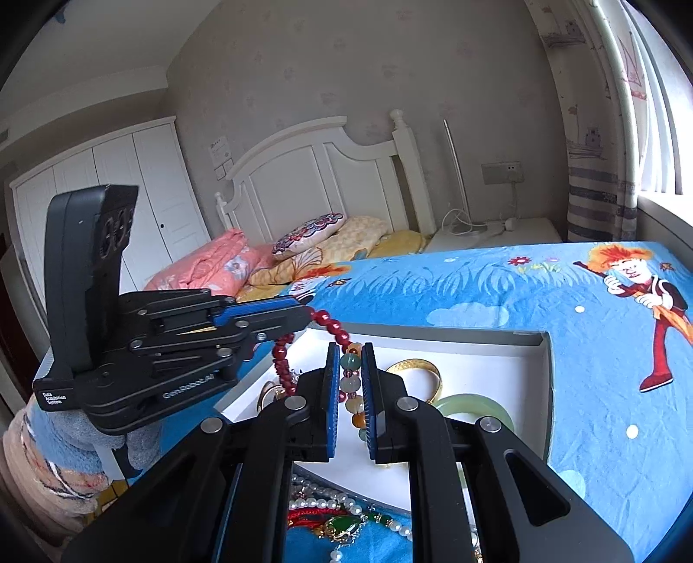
Is it more than 10 centimetres from the camera to the shallow white tray @ column 535, row 377? Write 1 for yes and 0 for no.
Answer: 1
Is it more than 15 centimetres from the camera to the bed @ column 477, row 286? Write 1 for yes and 0 for no.
Answer: 1
Is it more than 90 centimetres from the camera to the spot at pixel column 180, row 97? Write 1 for yes and 0 for no.
Answer: 1
Is it more than 50 centimetres from the camera to the spot at pixel column 464, row 285? Write 1 for yes and 0 for no.
Answer: 0
Is it more than 71 centimetres from the camera to the spot at pixel column 144, row 160? Write 1 for yes and 0 for no.
Answer: 1
Is it more than 53 centimetres from the camera to the spot at pixel column 499, row 222? Write 1 for yes and 0 for no.
Answer: 1
Is the spot at pixel column 149, row 307 less than 7 centimetres from the camera? Write 1 for yes and 0 for no.
Answer: 0
